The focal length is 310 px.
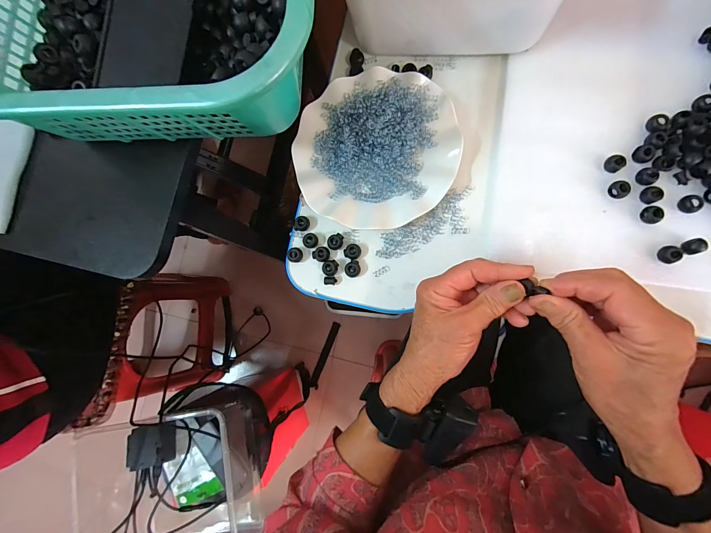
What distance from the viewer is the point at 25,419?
1.582 ft

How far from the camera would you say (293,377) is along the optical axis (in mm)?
984

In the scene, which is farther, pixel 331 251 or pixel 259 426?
pixel 259 426

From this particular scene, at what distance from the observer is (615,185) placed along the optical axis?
0.315 m

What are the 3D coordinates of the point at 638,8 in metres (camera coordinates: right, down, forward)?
(0.308, -0.281, 0.339)

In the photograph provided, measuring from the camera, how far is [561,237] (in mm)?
327

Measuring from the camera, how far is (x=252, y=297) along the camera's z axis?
106.2cm

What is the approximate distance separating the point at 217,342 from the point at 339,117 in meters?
0.873

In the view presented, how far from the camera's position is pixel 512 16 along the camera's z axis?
31.4 centimetres

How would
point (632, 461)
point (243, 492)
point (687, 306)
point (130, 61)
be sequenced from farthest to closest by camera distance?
point (243, 492)
point (687, 306)
point (130, 61)
point (632, 461)

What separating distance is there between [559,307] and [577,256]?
123 millimetres

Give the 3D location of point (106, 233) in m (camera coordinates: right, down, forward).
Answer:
(-0.232, -0.031, 0.290)

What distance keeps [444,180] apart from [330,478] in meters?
0.320

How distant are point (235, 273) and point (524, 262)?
37.94 inches

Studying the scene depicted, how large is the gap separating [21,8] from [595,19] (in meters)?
0.563

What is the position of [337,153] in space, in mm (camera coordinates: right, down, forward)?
(-21, -129, 354)

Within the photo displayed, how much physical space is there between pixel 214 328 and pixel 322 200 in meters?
0.799

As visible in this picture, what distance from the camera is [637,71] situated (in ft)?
1.095

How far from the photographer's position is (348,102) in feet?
1.162

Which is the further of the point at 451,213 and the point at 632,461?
the point at 451,213

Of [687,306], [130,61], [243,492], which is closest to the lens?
[130,61]

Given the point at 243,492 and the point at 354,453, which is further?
the point at 243,492

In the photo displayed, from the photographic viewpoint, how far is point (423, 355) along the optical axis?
264mm
